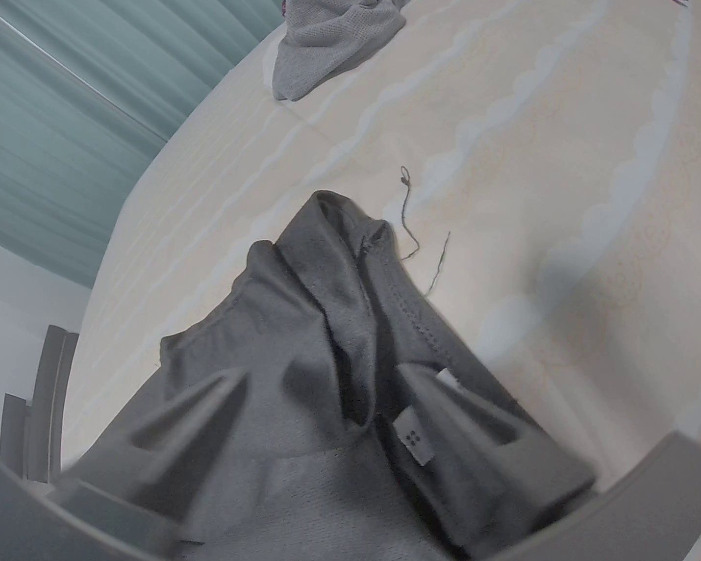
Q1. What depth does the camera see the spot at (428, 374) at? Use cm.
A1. 9.6 cm

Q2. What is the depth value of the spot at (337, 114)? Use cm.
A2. 18.9 cm

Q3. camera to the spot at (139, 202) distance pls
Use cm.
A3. 64.7 cm

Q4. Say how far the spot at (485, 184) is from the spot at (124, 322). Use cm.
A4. 46.6 cm

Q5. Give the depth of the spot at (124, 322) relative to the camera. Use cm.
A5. 30.1 cm

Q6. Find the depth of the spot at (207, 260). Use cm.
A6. 21.3 cm

